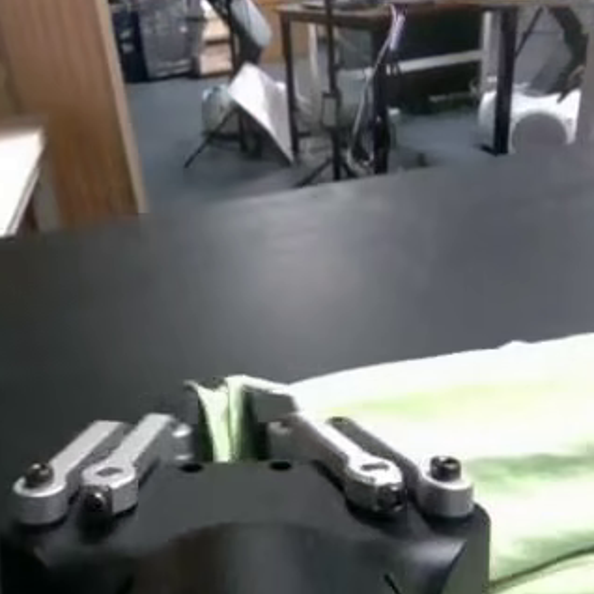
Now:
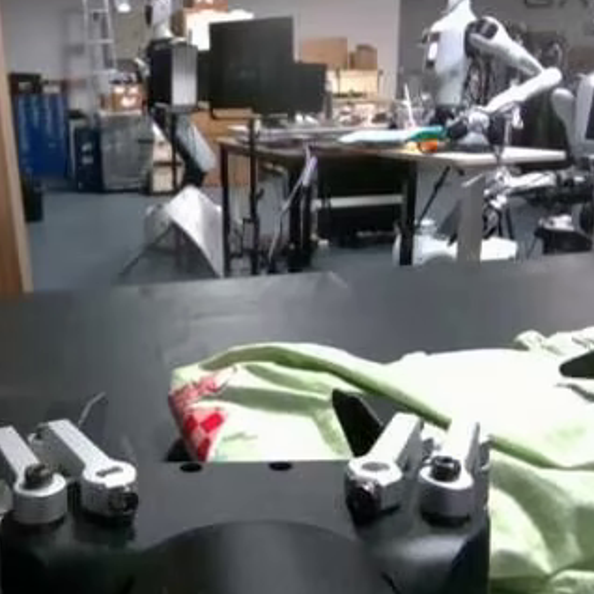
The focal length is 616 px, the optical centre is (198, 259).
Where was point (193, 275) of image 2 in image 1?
[263, 164]
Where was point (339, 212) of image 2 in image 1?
[411, 76]
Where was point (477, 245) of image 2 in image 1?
out of view
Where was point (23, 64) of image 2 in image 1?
out of view
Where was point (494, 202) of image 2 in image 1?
out of view
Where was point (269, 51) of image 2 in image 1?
out of view
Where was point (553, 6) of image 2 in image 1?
out of view
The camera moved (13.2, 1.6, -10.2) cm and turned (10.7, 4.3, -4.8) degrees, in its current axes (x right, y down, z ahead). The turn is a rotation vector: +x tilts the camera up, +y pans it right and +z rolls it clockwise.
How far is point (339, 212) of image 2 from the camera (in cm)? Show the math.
Match in image 1: (411, 76)
Lens distortion: small
Corrected for the turn = (411, 76) rotated by (-10.7, -4.3, 4.8) degrees = (363, 214)
Disparity in x = 363 − 339 = 24 px
Pixels from centre = 363 − 198 = 165 px
Depth = (focal length × move right − pixels from centre × move ahead) / disparity = (616 × 13.2 − 165 × (-10.2)) / 24 = (8131.2 − (-1683)) / 24 = 9814.2 / 24 = 408.9 cm
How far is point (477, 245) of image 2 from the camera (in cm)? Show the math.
Match in image 1: out of view, so can't triangulate
Estimated depth ≈ 180.5 cm
